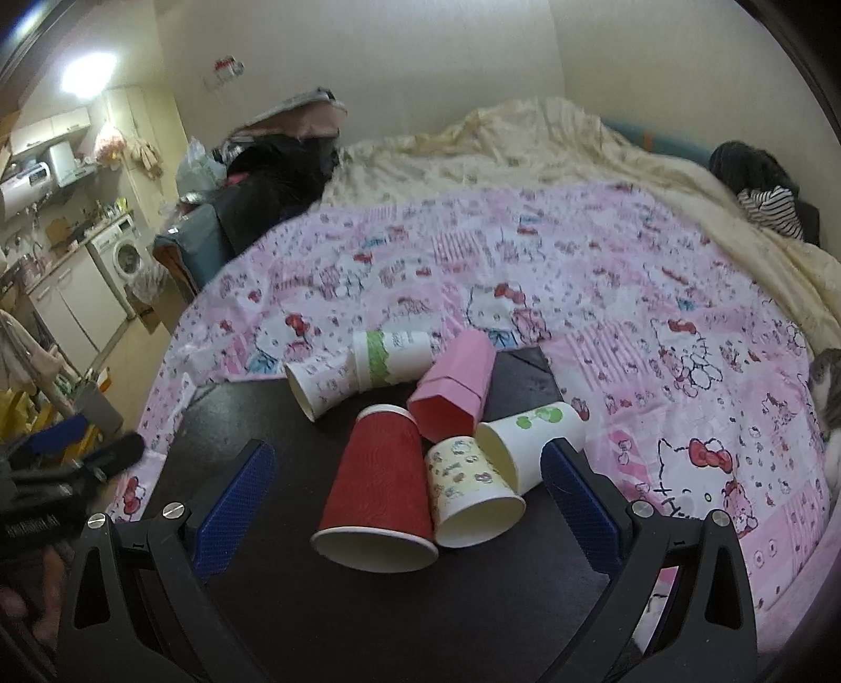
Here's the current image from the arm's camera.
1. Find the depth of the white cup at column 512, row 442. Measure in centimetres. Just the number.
22.1
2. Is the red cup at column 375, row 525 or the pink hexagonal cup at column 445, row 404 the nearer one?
red cup
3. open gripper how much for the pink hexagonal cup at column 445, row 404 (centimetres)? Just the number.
6.0
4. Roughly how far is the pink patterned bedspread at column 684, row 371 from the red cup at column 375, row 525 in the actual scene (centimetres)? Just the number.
38.0
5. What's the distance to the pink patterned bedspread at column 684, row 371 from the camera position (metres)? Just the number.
0.284
